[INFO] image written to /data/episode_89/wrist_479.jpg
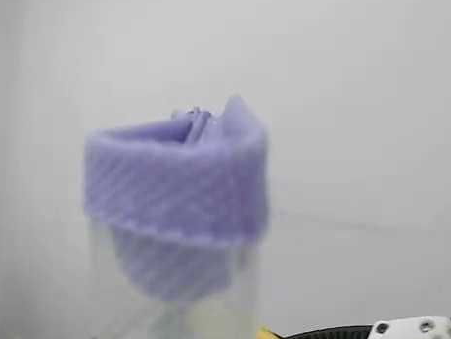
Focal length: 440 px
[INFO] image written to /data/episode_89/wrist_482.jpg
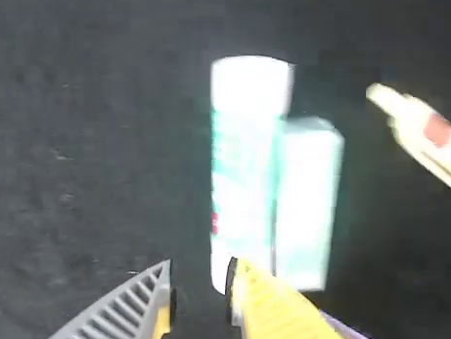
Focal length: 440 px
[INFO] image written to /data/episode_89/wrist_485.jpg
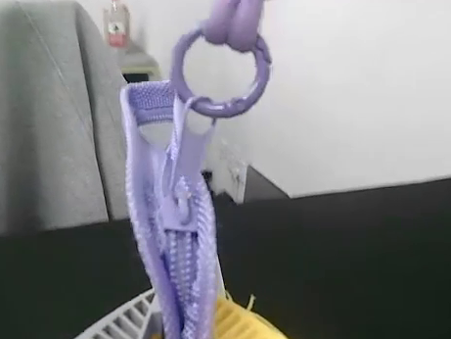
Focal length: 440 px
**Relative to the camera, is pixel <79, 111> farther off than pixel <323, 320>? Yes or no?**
Yes.

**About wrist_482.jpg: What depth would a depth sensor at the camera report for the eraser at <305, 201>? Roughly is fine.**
15 cm.

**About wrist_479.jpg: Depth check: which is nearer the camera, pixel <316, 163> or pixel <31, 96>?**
Pixel <316, 163>.

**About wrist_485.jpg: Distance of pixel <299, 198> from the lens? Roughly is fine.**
57 cm.

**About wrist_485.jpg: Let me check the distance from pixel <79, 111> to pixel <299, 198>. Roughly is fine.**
30 cm.

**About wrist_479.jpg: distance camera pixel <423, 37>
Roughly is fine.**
68 cm.

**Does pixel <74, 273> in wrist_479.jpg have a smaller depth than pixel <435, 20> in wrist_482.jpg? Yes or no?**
No.

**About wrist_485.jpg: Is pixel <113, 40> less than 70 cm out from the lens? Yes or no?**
No.

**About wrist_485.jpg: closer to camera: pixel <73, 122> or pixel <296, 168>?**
Pixel <73, 122>.

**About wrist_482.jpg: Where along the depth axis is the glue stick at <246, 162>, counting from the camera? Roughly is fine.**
14 cm.

